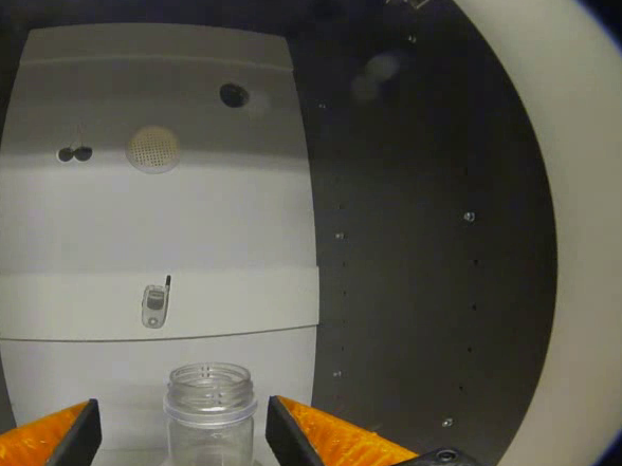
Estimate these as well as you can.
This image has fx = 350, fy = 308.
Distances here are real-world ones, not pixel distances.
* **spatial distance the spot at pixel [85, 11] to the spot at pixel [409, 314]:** 488 millimetres
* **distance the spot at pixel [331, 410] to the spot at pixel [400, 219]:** 231 millimetres
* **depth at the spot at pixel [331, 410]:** 316 millimetres
